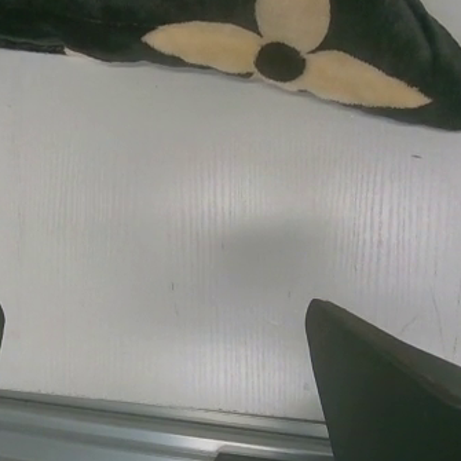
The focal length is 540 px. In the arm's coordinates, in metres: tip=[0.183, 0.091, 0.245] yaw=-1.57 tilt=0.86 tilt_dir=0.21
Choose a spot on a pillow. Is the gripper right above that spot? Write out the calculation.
Pillow: pixel (292, 0)
Spot straight below the gripper: (233, 258)
Gap right in the image ≈ 0.039 m
Gap up in the image ≈ 0.139 m
Image right, in the arm's axes = (cos(yaw), sin(yaw)) = (cos(-1.57), sin(-1.57)) = (0.001, -1.000)
Image up, in the arm's axes = (-sin(yaw), cos(yaw)) = (1.000, 0.001)
Move = gap right × image right + gap up × image up = 0.039 × (0.001, -1.000) + 0.139 × (1.000, 0.001) = (0.139, -0.039) m
New position = tip + move = (0.183, 0.091) + (0.139, -0.039) = (0.322, 0.052) m
Length of the move = √(0.139² + (-0.039)²) = 0.144 m
Lined up (within 0.02 m)? 0.144 ≥ 0.02, so no
